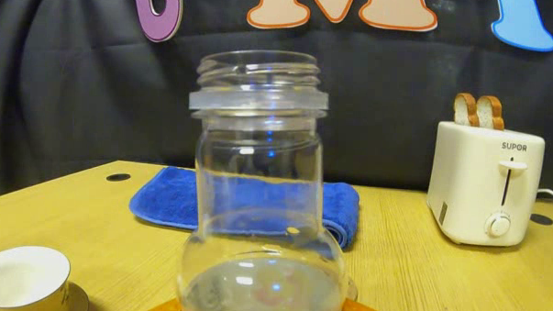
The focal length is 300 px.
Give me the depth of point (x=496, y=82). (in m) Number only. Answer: 0.430
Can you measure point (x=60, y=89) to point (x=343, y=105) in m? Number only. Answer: 0.756
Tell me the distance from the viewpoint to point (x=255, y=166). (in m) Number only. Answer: 0.084
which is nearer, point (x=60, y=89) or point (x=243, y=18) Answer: point (x=243, y=18)
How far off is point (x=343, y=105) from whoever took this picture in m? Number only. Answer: 0.537
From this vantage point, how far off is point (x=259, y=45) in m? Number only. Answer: 0.548
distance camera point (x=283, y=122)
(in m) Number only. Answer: 0.085
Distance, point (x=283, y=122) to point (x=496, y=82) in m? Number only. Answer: 0.566
